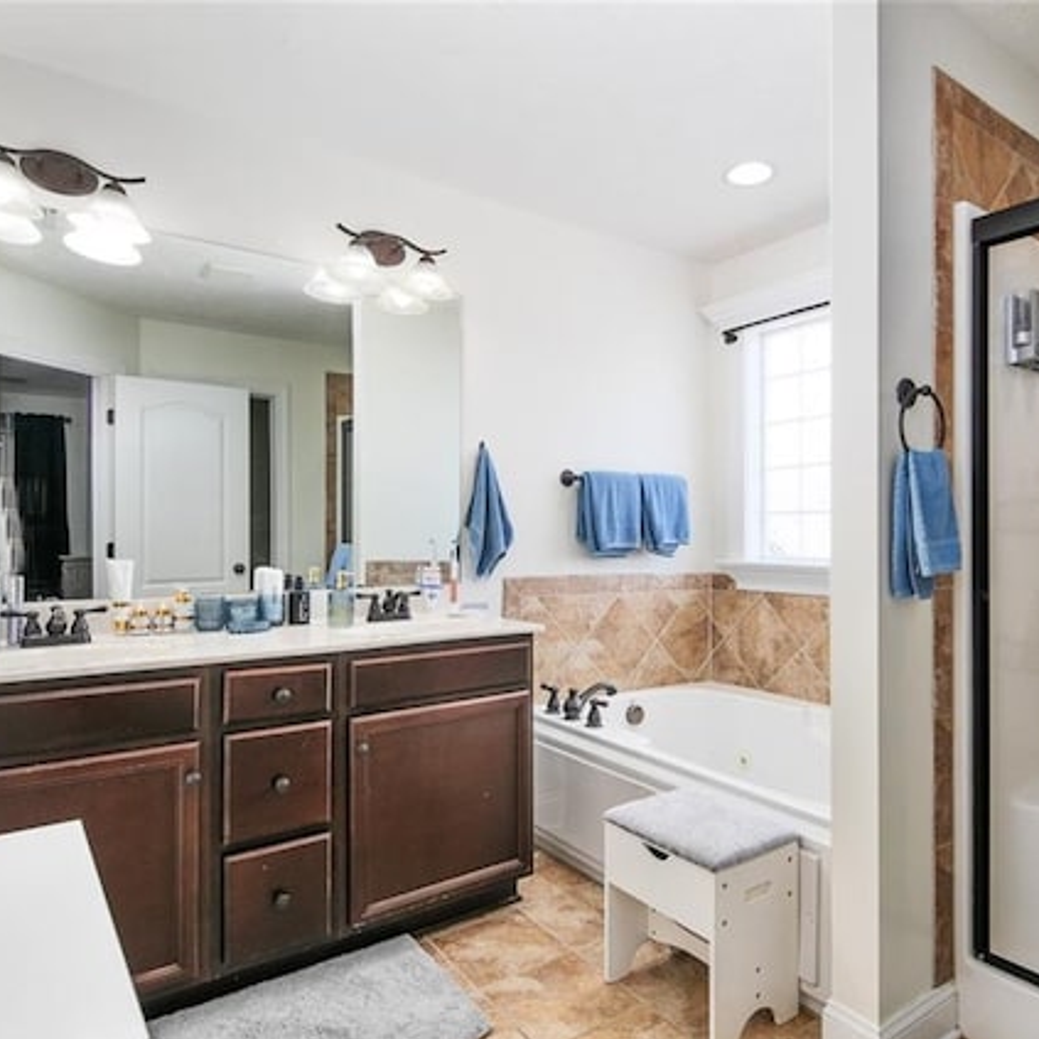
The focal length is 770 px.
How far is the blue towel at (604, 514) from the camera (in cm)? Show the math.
Endpoints: (608, 471), (608, 557)
Actual span ≈ 36.8 cm
Span in the image = 557 - 471 = 86 px
Distance from the camera = focal length × actual span / span in the image = 770 × 36.8 / 86 = 329.5 cm
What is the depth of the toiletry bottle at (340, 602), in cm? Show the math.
Endpoints: (342, 570), (342, 627)
Actual span ≈ 19.7 cm
Span in the image = 627 - 570 = 57 px
Distance from the camera = focal length × actual span / span in the image = 770 × 19.7 / 57 = 266.1 cm
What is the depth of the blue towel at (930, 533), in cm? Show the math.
Endpoints: (926, 449), (925, 599)
Actual span ≈ 34.1 cm
Span in the image = √((926 - 925)² + (599 - 449)²) = 150 px
Distance from the camera = focal length × actual span / span in the image = 770 × 34.1 / 150 = 175.0 cm
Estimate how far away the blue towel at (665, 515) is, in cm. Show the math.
Endpoints: (664, 474), (667, 557)
Actual span ≈ 37.6 cm
Span in the image = √((667 - 664)² + (557 - 474)²) = 83 px
Distance from the camera = focal length × actual span / span in the image = 770 × 37.6 / 83 = 348.8 cm
